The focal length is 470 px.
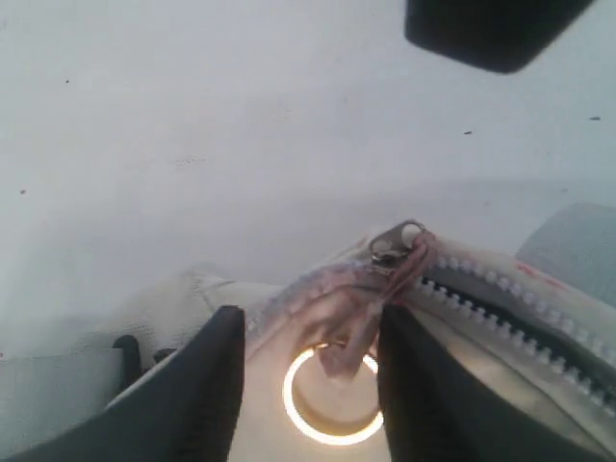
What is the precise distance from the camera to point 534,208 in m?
0.214

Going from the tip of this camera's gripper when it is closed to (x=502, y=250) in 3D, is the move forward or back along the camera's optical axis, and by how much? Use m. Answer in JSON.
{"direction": "forward", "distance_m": 0.090}

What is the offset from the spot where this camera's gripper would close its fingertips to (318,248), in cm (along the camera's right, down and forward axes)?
(0.4, -1.3, 11.5)

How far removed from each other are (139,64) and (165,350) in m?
0.195

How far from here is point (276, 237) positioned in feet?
0.799

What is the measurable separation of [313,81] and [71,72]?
0.184m

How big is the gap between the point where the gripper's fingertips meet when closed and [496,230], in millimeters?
129

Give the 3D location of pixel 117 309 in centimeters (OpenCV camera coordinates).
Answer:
(-10.0, 5.2, 25.2)

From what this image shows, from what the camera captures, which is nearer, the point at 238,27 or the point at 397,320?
the point at 397,320

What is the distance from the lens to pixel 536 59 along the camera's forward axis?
0.242m

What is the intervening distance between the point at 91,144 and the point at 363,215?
0.611 ft

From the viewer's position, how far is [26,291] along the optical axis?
0.276m

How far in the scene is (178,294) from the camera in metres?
0.244

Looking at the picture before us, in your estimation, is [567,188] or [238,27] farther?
[238,27]

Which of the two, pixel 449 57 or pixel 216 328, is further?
pixel 449 57

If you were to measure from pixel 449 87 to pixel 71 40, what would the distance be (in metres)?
0.277

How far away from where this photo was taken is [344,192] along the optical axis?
24.2 centimetres

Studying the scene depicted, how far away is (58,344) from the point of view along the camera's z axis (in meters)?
0.256

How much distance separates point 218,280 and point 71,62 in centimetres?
21.6

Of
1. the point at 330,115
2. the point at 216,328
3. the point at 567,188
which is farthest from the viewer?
the point at 330,115

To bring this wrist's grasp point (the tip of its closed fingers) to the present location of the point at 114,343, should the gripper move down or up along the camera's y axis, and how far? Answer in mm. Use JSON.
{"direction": "down", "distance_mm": 35}

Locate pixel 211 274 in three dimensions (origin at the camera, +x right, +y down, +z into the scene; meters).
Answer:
(-0.050, 0.033, 0.246)

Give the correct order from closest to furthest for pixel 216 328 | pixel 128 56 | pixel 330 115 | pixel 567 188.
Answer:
pixel 216 328
pixel 567 188
pixel 330 115
pixel 128 56

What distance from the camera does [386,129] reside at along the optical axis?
250 mm

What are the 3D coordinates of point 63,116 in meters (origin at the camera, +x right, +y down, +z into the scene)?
(-0.165, -0.063, 0.324)

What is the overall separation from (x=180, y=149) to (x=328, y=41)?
109mm

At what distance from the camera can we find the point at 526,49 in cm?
24.4
